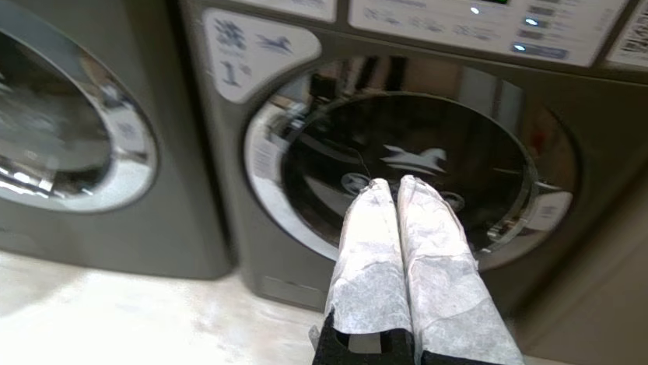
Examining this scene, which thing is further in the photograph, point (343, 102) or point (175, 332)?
point (175, 332)

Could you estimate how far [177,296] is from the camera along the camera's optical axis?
129.0 cm

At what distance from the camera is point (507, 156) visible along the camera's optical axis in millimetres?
741

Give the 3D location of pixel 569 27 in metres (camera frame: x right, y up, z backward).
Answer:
(0.265, 0.168, -0.541)

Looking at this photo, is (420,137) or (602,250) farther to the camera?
(602,250)

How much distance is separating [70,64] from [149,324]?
711mm

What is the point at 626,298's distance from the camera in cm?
95.0

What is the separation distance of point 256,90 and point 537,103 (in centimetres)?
37.6

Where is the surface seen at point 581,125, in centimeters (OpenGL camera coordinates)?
(34.3, 7.6, -65.8)

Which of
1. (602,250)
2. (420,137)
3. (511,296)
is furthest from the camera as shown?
(511,296)

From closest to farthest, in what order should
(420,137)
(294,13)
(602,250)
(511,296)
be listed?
(294,13)
(420,137)
(602,250)
(511,296)

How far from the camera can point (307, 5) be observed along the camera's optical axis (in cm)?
58.9

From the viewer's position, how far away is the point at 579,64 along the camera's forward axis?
577mm

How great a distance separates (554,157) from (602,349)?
0.695 meters

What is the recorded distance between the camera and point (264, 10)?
61.1 cm

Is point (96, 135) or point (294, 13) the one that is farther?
point (96, 135)

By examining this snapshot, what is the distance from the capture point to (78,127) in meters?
0.893

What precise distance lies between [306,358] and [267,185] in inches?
20.90

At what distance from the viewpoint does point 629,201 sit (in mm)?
806

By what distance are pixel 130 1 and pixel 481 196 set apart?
0.590 m

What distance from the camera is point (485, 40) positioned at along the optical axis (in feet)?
1.877

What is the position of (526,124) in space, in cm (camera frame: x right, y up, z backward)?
(27.4, 7.8, -67.4)

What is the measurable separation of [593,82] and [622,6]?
104mm
